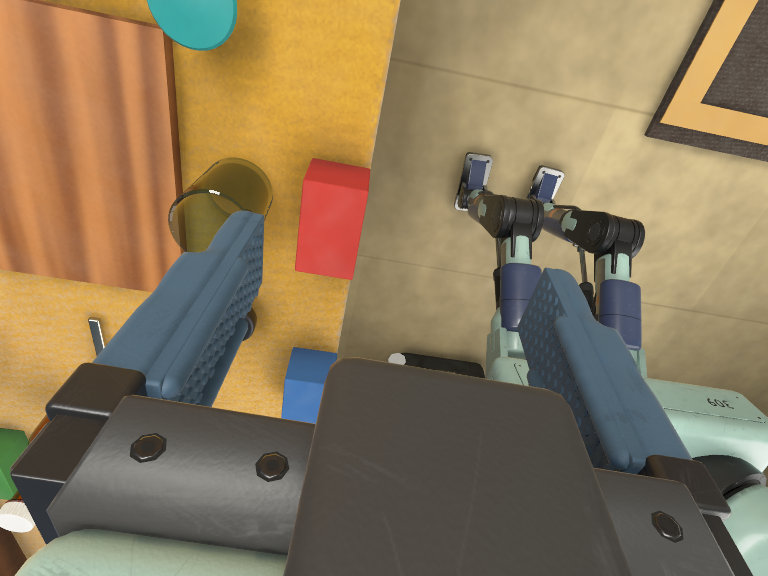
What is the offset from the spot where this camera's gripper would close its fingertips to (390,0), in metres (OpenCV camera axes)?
(0.000, -0.235, 0.217)

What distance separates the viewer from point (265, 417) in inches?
2.85

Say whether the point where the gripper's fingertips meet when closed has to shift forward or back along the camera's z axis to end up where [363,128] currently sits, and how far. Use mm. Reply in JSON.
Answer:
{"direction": "forward", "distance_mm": 277}

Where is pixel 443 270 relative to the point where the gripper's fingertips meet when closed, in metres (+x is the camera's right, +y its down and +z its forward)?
(0.181, -0.050, 1.249)

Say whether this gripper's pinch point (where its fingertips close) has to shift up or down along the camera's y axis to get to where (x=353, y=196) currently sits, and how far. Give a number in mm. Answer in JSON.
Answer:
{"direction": "up", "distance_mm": 79}

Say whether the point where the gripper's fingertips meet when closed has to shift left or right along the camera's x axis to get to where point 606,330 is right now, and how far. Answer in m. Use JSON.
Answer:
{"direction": "right", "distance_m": 0.057}

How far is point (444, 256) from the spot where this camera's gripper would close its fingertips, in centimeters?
123.7

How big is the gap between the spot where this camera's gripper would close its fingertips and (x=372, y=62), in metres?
0.313

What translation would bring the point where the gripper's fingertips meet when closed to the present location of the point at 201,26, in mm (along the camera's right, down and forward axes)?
(-141, -190, 176)

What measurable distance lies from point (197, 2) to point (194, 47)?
0.031 m

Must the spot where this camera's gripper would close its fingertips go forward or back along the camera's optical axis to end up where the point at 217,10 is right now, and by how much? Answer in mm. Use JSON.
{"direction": "forward", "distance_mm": 171}

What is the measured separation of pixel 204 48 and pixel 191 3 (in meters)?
0.029

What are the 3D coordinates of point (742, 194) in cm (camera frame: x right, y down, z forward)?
(100.1, -26.1, 125.5)

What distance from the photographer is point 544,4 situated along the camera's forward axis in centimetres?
100.1

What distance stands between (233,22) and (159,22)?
0.179 feet

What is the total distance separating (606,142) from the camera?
117.5 centimetres

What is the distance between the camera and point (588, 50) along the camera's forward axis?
1053mm

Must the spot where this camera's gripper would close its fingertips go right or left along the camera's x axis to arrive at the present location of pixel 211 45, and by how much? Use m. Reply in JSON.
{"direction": "left", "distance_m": 0.137}

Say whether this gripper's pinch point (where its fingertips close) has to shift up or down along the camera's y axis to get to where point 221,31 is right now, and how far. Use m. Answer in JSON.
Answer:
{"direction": "up", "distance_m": 0.187}

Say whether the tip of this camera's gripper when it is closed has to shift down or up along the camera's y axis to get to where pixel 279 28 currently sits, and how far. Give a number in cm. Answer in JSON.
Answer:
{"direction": "up", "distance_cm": 21.9}
